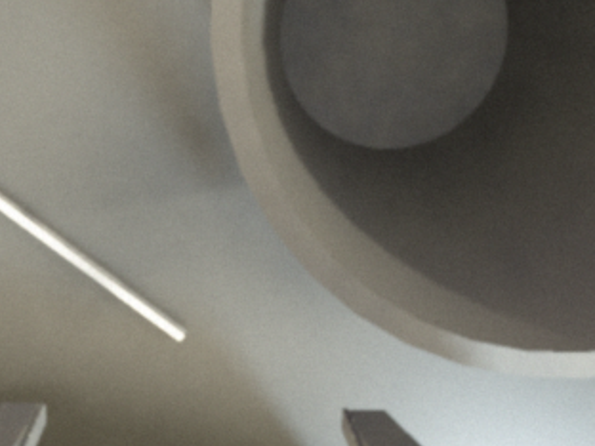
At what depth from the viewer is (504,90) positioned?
140 mm

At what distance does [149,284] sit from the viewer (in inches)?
5.93

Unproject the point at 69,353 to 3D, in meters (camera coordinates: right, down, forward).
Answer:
(-0.055, 0.031, 0.153)

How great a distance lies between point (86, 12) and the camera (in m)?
0.13

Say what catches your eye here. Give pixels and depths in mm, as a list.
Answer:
- cup (534, 31): 134 mm

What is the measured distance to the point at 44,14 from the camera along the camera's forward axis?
0.433ft

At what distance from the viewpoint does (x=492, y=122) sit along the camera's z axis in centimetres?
13.7

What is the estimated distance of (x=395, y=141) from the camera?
14.5 cm

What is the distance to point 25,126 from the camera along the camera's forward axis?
0.451 feet

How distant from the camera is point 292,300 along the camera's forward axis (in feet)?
0.51
